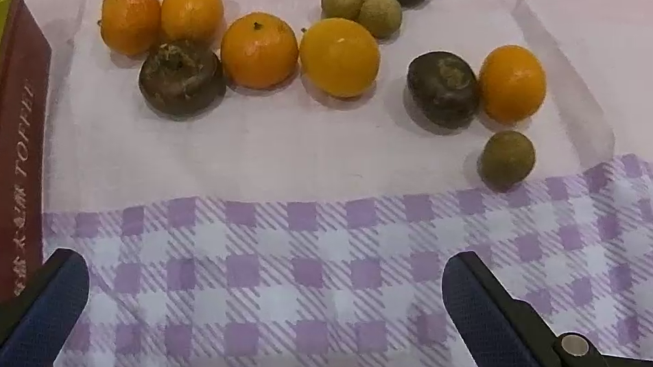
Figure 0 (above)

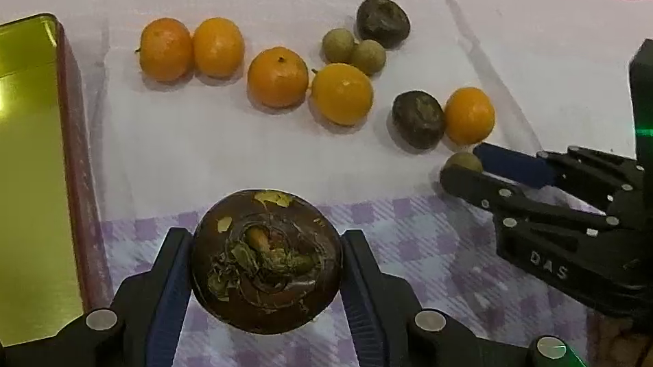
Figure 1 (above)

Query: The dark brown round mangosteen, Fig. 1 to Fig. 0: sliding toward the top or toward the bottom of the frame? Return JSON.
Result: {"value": "toward the top"}
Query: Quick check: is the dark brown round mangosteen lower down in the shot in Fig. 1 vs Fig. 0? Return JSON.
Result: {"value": "yes"}
